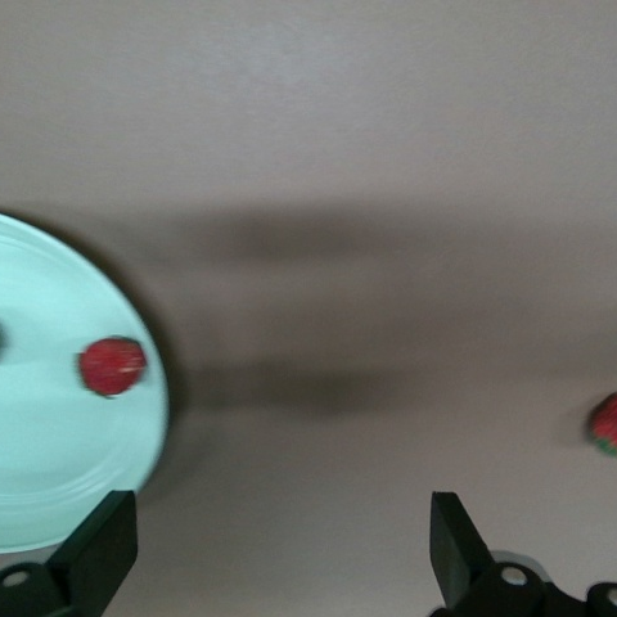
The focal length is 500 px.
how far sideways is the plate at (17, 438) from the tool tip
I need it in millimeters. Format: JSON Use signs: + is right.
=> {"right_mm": -163}
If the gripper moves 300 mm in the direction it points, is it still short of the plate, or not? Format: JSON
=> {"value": false}
